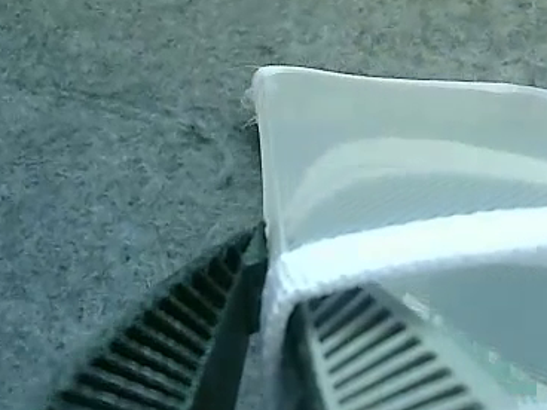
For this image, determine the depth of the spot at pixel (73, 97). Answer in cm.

31.8cm.

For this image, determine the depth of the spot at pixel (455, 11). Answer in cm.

32.1cm.

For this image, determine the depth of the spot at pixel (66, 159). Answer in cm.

31.0cm.

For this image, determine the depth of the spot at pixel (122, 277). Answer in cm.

29.4cm.

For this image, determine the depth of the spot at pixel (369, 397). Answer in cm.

9.2cm.

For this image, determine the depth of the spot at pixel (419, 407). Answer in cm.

8.9cm.

